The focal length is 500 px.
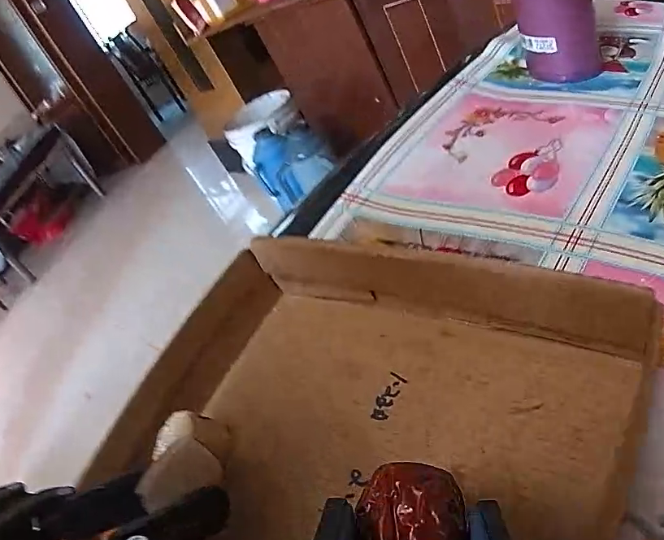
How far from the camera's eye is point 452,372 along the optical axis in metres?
0.196

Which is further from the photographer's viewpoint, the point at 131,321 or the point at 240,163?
the point at 240,163

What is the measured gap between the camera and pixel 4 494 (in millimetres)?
156

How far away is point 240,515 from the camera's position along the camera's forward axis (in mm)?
189

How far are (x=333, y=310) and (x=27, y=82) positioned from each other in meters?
4.919

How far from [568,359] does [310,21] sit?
4.764ft

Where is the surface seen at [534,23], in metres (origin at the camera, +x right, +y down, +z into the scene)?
(0.141, -0.196, 0.327)

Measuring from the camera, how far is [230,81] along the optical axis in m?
1.963

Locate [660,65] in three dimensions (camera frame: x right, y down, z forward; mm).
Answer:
(250, -184, 319)

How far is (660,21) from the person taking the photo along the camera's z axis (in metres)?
0.354

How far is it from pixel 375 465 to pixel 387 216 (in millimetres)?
161

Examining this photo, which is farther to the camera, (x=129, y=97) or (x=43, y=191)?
(x=43, y=191)

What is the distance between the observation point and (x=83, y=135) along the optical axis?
353.7cm

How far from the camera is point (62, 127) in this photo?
11.403 ft

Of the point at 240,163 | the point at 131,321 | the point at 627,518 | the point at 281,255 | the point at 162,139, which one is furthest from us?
the point at 162,139

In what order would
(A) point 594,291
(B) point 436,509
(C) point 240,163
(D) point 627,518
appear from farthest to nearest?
(C) point 240,163 → (A) point 594,291 → (D) point 627,518 → (B) point 436,509

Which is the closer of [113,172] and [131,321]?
[131,321]

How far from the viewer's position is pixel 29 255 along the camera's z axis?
3563 mm

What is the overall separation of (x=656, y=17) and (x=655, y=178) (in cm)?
26.6

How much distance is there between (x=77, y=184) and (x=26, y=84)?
1.280m

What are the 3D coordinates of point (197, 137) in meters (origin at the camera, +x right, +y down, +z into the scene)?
(-0.929, -0.935, 3.294)

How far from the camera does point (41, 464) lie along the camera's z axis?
161.6 cm

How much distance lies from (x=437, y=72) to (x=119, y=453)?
1.427 meters
